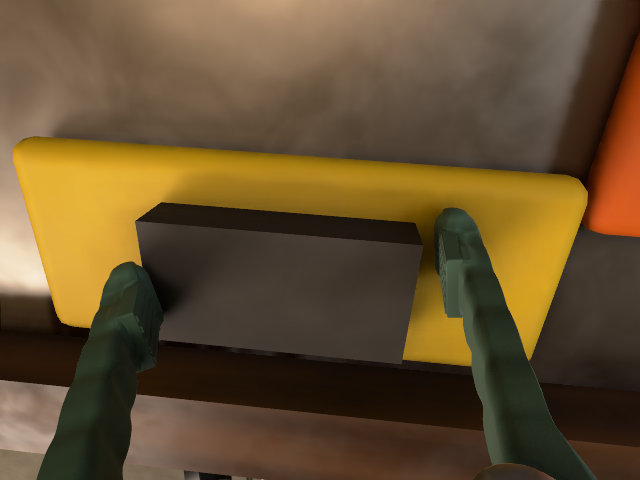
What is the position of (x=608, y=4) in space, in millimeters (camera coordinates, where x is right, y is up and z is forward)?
(115, 94, 155)

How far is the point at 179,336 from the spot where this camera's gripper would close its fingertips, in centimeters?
6.6

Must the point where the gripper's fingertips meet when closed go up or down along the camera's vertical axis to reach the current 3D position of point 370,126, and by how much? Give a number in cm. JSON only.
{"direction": "up", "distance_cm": 6.5}

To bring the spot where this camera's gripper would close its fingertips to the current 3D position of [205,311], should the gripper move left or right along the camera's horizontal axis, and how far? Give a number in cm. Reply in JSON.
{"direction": "left", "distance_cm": 4.1}

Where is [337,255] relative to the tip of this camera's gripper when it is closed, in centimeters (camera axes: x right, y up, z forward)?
(1.9, 0.5, -1.6)

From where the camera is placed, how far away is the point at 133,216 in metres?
0.19

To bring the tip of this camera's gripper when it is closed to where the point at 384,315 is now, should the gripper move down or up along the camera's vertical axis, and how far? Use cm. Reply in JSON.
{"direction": "down", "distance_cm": 2.2}

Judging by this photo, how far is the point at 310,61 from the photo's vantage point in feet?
0.57

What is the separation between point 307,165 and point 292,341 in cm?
8.1

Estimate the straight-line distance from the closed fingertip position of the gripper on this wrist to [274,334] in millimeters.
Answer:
34

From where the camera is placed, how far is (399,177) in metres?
0.17

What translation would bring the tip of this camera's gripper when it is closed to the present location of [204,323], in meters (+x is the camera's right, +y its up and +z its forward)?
(-0.042, -0.027, 0.005)

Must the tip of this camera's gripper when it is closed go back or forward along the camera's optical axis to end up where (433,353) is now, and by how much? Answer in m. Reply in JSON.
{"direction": "forward", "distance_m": 0.030}

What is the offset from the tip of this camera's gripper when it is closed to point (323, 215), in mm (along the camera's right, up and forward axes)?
(13, 23, 3)

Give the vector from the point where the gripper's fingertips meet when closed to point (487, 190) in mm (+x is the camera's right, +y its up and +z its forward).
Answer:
(84, 33, -7)

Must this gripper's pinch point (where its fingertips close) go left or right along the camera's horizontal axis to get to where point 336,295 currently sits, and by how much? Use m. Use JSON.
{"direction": "right", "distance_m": 0.019}

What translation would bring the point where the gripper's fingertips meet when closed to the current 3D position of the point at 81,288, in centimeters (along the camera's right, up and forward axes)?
(-11.7, -1.4, 3.2)

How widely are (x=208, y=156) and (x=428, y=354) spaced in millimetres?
150

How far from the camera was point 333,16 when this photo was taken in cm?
16.4

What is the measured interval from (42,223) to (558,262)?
250 mm
